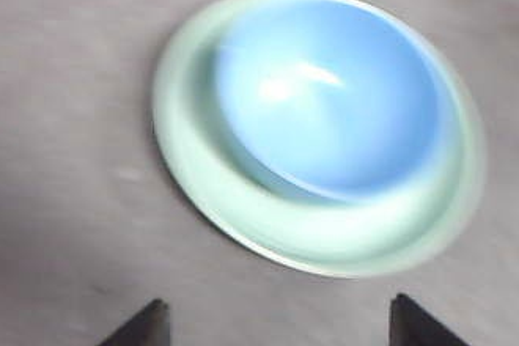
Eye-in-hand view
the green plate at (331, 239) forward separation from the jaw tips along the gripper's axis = 26.8 cm.
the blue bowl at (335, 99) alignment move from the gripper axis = 3.4 cm right; 6.3 cm down.
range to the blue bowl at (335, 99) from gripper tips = 35.0 cm.
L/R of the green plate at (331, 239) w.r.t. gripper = Right.
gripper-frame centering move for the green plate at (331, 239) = 2.8 cm right; 12.6 cm down.
